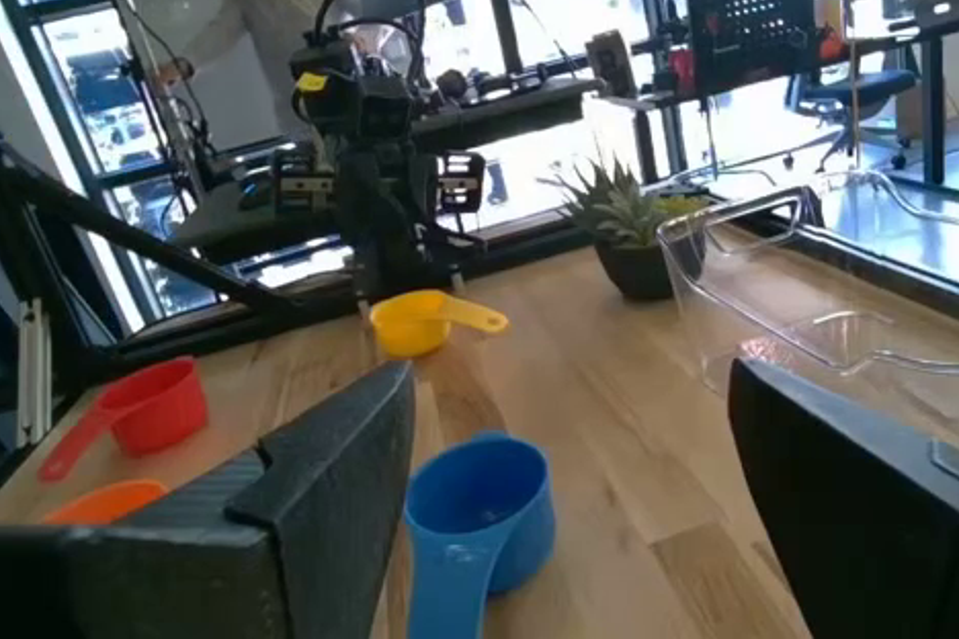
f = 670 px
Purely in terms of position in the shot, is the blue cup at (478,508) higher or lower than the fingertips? The blue cup at (478,508) is lower in the shot.
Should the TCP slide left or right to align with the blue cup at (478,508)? That's left.
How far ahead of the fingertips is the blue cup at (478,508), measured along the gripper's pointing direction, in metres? About 0.201 metres.
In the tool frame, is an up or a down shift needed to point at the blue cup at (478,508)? The gripper should go down.
